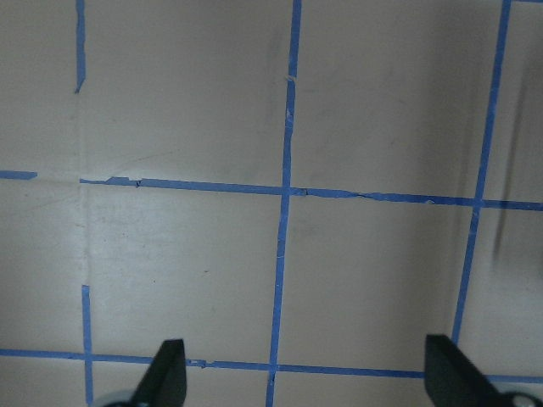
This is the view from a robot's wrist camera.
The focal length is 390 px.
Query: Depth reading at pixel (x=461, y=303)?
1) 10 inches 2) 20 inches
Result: 2)
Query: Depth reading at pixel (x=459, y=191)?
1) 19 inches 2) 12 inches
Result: 1)
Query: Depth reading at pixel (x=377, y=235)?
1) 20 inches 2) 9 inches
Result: 1)
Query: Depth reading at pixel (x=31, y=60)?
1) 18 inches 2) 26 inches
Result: 1)
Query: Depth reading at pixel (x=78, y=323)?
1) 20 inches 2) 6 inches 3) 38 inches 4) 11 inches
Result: 1)
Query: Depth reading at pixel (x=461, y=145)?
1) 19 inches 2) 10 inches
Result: 1)
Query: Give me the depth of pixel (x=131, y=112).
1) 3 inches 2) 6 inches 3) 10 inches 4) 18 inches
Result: 4)
